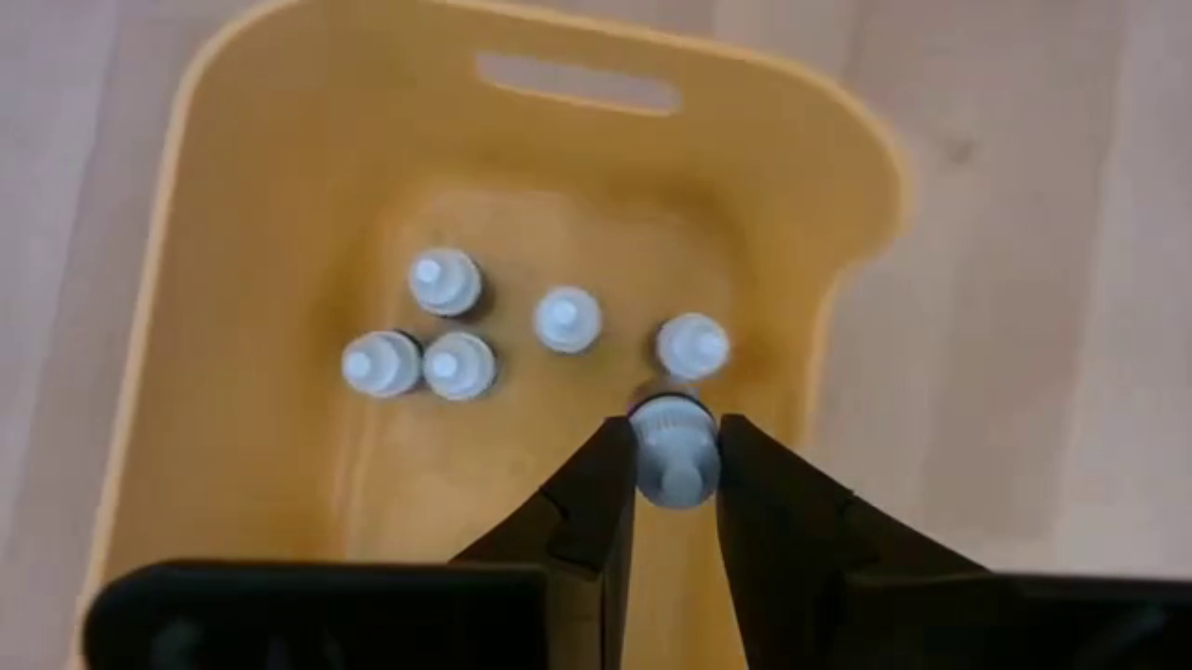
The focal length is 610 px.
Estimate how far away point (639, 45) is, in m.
0.12
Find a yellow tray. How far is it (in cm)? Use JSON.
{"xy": [354, 157], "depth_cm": 15.2}
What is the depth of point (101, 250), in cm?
18.3
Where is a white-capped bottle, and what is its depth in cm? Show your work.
Pixel: (382, 354)
Edges: (341, 364), (419, 364)
Span in pixels = 419 - 341 = 78 px
Real span ≈ 1.8 cm
Depth = focal length * real span / span in pixels = 610 * 1.8 / 78 = 14.1 cm
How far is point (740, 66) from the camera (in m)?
0.12
